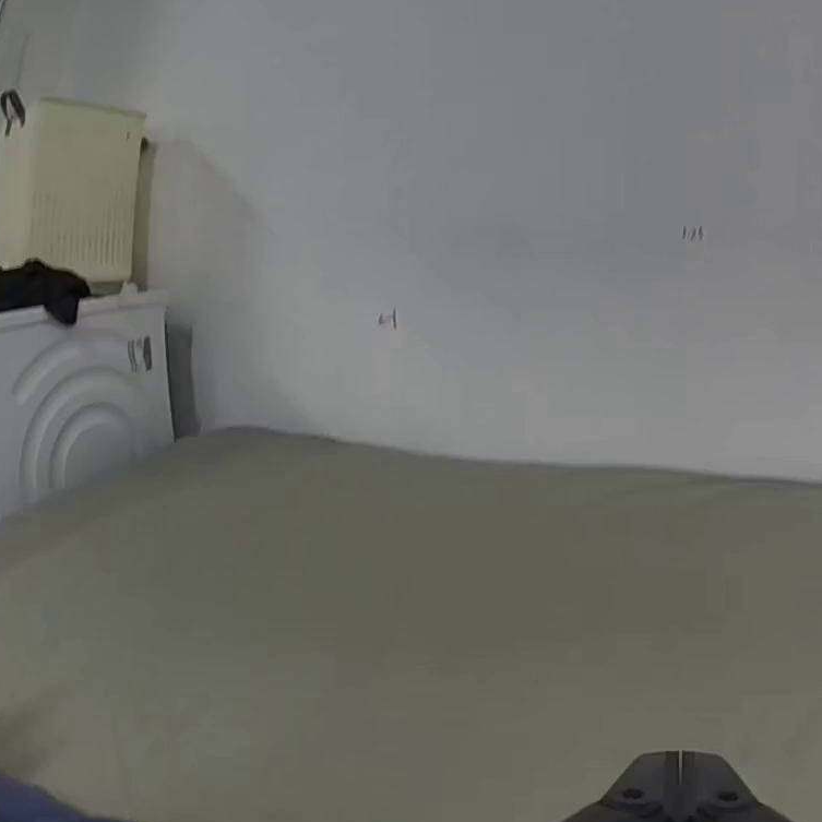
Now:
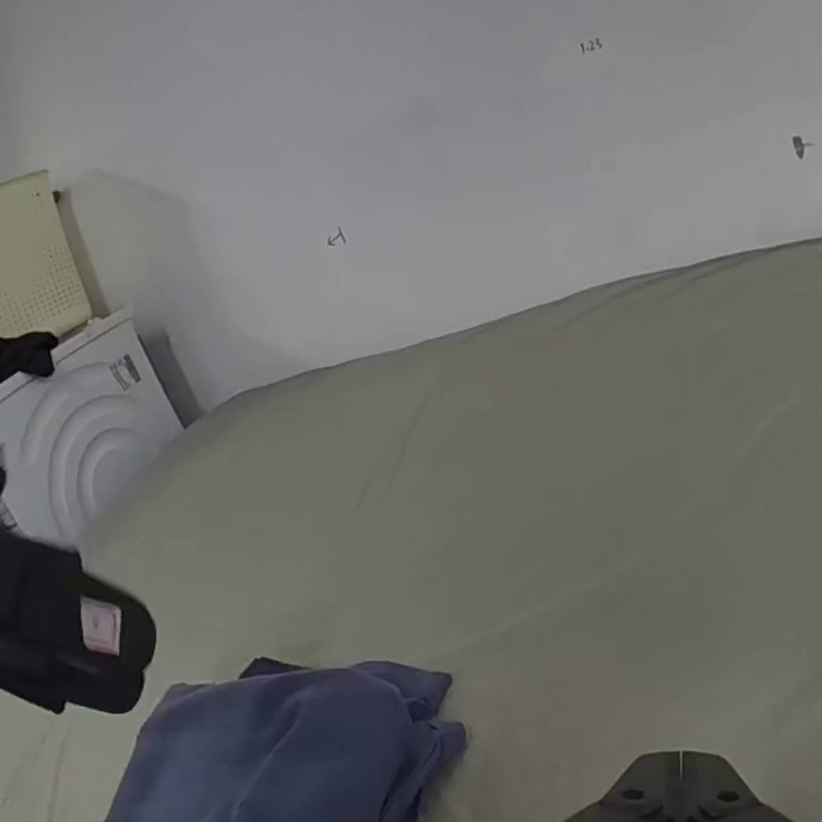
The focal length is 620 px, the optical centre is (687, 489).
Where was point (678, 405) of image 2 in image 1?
[696, 651]
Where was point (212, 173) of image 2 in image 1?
[295, 200]
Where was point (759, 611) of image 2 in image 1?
out of view
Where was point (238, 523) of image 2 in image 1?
[215, 593]
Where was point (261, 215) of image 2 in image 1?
[326, 264]
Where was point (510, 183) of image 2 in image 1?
[571, 335]
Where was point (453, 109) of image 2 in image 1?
[544, 243]
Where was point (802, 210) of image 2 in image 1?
out of view
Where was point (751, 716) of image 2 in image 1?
out of view
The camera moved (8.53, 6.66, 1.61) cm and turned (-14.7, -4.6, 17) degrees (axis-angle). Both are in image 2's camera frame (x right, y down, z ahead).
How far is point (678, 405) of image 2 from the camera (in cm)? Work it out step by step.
Match in image 1: (696, 651)
Lens distortion: small
Corrected for the turn = (696, 651) rotated by (14.7, 4.6, -17) degrees = (767, 474)
Shift in x = 767 - 678 = 89 px
Pixels from centre = 767 - 687 = 80 px
Depth = (focal length × move right - pixels from centre × move ahead) / shift = (620 × 8.53 - 80 × 1.61) / 89 = (5288.6 - 128.8) / 89 = 5159.8 / 89 = 58.0 cm
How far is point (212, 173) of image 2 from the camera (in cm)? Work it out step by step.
Match in image 1: (295, 200)
Lens distortion: too large to triangulate
Estimated depth ≈ 101.2 cm
